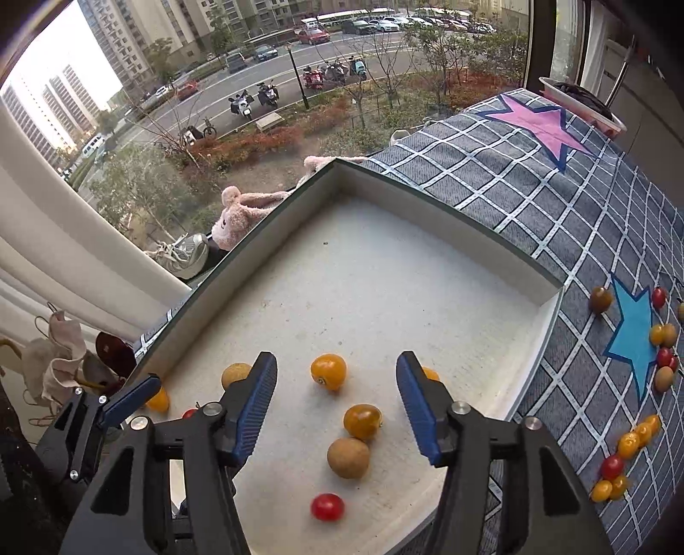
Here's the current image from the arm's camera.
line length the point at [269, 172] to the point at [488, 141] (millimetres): 1195
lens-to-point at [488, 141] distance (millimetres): 242
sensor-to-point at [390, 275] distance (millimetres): 187
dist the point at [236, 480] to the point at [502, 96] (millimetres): 618
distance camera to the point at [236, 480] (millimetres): 140
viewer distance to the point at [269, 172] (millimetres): 1227
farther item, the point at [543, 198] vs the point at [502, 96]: point at [502, 96]
